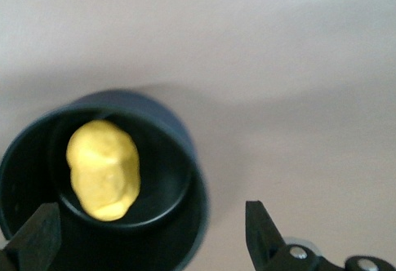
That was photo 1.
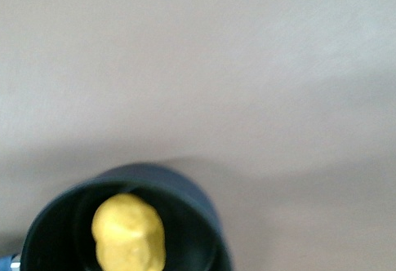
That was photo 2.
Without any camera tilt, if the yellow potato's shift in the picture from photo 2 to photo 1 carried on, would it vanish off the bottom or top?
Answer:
top
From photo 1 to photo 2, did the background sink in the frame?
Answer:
yes
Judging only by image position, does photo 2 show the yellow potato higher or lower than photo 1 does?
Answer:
lower
